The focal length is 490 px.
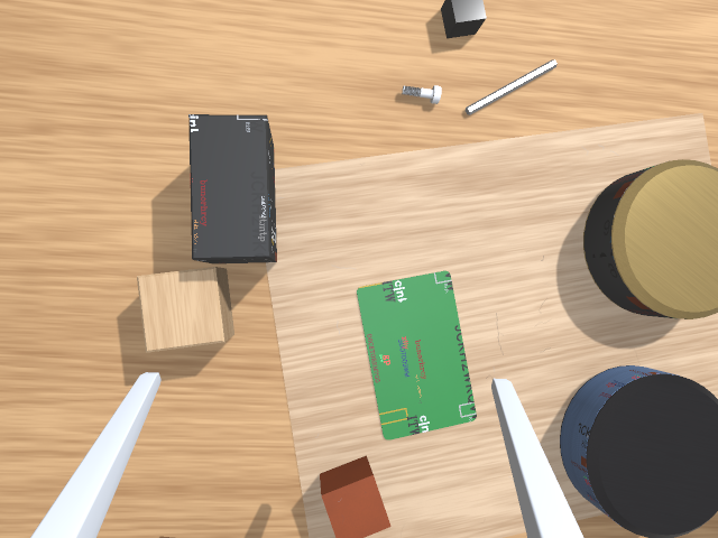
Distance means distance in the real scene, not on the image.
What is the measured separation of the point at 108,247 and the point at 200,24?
0.13 metres

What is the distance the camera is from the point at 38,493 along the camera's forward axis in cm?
24.9

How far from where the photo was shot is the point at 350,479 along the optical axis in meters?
0.24

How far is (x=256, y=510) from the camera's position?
0.856 feet

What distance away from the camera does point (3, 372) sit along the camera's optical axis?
24.9cm

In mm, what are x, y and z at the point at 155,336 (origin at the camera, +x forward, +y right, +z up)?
(223, -93, -31)

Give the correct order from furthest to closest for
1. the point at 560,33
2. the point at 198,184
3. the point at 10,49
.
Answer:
the point at 560,33
the point at 10,49
the point at 198,184

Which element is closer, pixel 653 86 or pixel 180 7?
pixel 180 7

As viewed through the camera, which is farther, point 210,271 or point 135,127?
point 135,127

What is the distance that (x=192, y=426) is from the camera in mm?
258

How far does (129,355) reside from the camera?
256 mm

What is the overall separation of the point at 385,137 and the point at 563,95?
0.11m

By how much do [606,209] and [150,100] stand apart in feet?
0.83

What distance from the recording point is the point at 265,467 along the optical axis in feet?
0.86

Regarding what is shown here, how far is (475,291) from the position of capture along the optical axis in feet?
0.91

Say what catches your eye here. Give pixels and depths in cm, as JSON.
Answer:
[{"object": "cube", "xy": [462, 17], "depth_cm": 26.3}, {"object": "can", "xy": [644, 450], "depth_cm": 24.9}, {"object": "box", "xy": [232, 188], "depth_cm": 21.3}, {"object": "card", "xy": [416, 354], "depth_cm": 27.2}, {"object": "bolt", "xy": [424, 93], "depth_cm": 27.0}, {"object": "block", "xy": [185, 308], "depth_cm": 22.5}]

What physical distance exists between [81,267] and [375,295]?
15.5 cm

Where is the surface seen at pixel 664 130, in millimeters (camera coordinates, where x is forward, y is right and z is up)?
(293, 183, 83)
